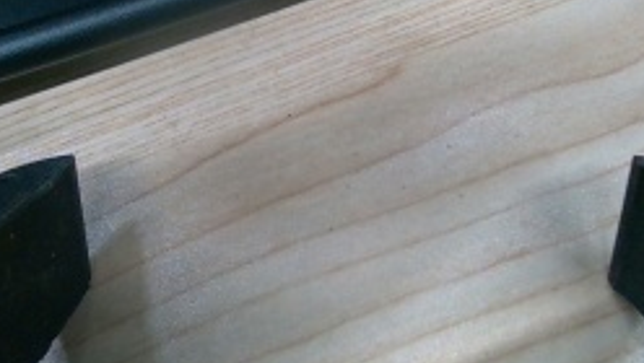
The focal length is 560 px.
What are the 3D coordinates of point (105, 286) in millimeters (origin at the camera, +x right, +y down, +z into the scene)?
(-41, 20, 104)

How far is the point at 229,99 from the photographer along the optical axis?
12.0 cm

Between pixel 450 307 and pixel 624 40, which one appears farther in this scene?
pixel 624 40

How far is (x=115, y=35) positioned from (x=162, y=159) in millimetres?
27

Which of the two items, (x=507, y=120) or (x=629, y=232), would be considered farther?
(x=507, y=120)

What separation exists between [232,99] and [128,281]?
1.70 inches

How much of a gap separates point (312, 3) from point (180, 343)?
82 millimetres

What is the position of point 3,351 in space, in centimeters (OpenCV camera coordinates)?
(-4.0, 2.1, 6.9)

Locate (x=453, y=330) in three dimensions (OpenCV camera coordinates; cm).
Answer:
(2.3, 2.7, 10.5)

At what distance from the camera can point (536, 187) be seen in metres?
0.117

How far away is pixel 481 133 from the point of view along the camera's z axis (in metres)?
0.122

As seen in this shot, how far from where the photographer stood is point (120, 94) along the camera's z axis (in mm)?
119

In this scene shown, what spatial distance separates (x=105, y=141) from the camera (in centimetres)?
11.4

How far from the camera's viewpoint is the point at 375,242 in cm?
11.0

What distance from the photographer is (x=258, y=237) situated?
10.9 cm

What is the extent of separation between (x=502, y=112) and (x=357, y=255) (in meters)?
0.046

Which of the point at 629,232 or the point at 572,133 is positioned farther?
the point at 572,133

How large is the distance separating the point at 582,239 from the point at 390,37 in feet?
0.194

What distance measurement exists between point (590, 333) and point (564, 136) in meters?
0.041

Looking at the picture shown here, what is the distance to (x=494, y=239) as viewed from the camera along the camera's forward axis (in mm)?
112

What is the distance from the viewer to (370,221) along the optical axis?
0.112 meters
